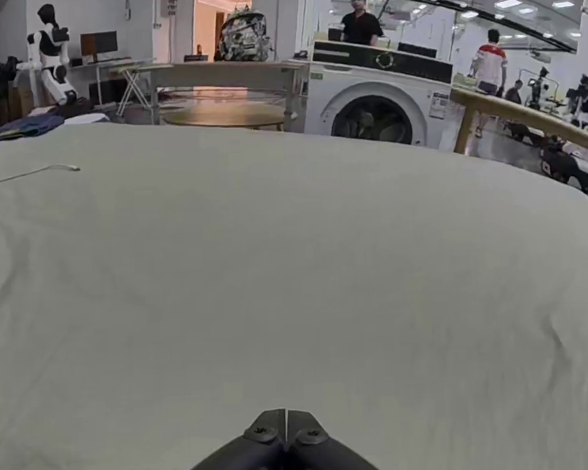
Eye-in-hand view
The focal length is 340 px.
**Question:** Which sits in front relative to the camera, pixel x=286, y=109 or pixel x=4, y=336?
**Answer:** Pixel x=4, y=336

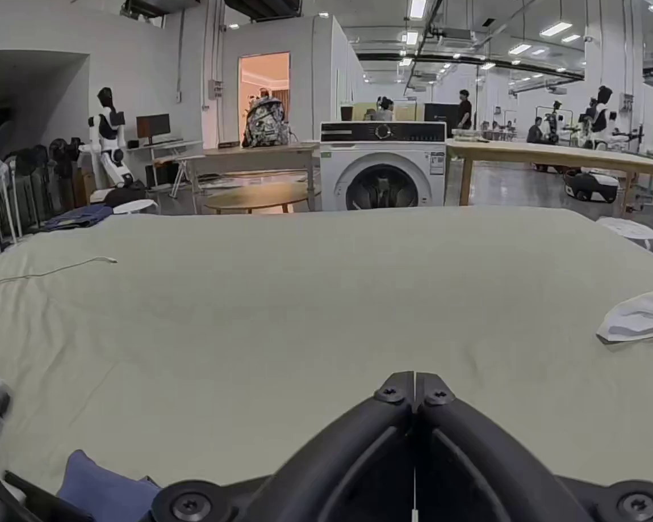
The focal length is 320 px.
**Question:** Which sits in front relative to the camera, pixel x=443, y=300 or pixel x=495, y=388?
**Answer:** Pixel x=495, y=388

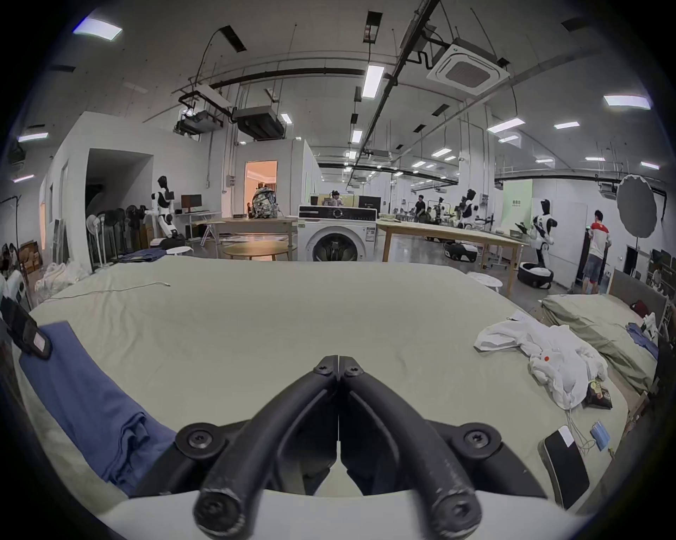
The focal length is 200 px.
**Question:** Which sits in front relative to the camera, pixel x=262, y=220 or pixel x=450, y=412?
**Answer:** Pixel x=450, y=412

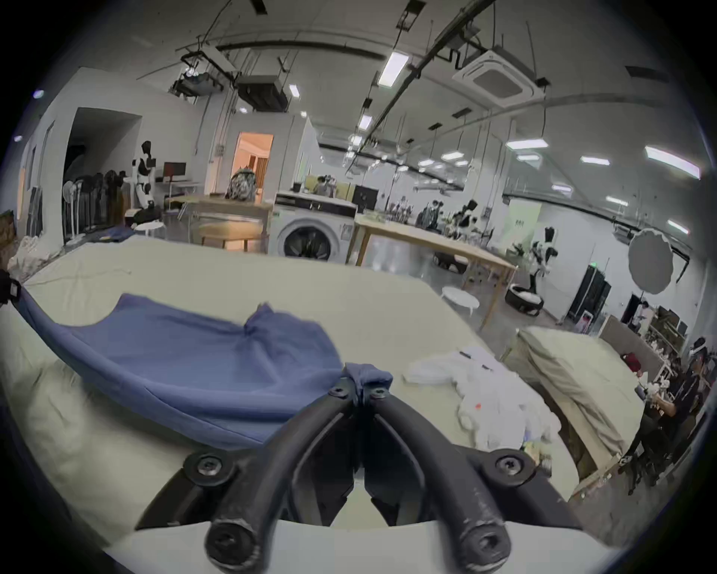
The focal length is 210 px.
**Question:** Which sits in front relative to the camera, pixel x=318, y=167 or pixel x=406, y=378?
**Answer:** Pixel x=406, y=378

